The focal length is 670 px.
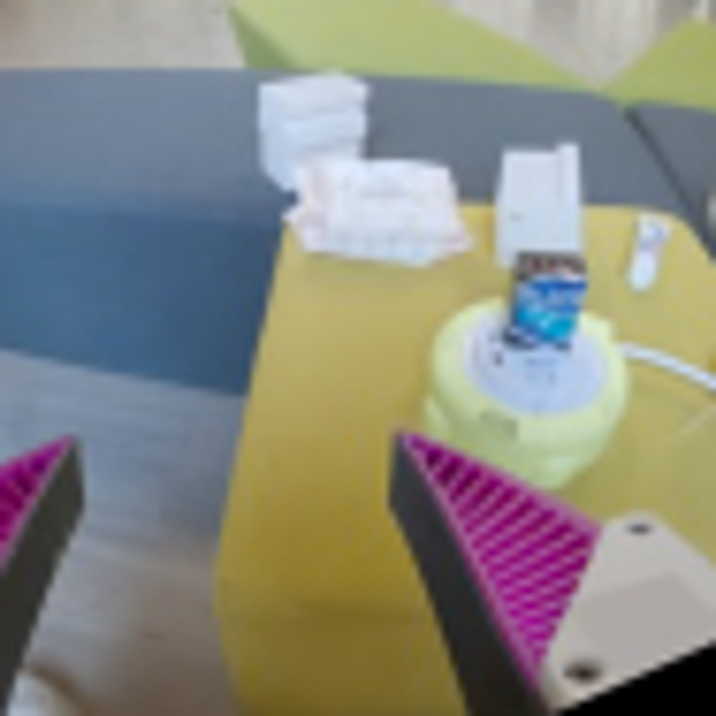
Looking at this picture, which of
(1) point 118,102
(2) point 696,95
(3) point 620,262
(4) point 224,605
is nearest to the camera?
(4) point 224,605

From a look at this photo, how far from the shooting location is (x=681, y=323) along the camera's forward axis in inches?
20.32

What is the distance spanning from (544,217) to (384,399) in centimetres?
20.2

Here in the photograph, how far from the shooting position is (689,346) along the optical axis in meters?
0.496

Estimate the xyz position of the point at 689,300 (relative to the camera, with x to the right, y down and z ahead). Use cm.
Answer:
(29.7, -3.2, 54.0)

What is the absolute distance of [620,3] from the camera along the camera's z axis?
10.835ft

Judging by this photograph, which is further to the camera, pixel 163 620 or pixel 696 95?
pixel 696 95

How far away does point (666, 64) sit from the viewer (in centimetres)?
121.5

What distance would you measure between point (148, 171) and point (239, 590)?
0.583m

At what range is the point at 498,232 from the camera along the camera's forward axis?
0.545 m

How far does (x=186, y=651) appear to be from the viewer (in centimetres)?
67.0

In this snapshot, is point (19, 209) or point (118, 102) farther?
point (118, 102)

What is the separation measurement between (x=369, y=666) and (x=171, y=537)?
1.527ft

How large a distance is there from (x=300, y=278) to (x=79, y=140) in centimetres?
48.7

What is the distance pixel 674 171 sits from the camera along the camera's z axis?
822 mm

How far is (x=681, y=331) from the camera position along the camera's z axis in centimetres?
50.8

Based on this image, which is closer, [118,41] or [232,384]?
[232,384]

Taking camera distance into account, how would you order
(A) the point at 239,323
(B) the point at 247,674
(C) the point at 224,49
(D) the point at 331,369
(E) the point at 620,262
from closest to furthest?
(B) the point at 247,674
(D) the point at 331,369
(E) the point at 620,262
(A) the point at 239,323
(C) the point at 224,49

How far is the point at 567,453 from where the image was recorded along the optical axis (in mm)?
385

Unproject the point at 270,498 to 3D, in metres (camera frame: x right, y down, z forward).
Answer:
(-0.049, 0.085, 0.392)

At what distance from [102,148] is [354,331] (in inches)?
20.45

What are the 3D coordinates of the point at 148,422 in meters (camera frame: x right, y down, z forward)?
(-0.292, 0.100, 0.923)

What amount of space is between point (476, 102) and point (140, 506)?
0.750 metres
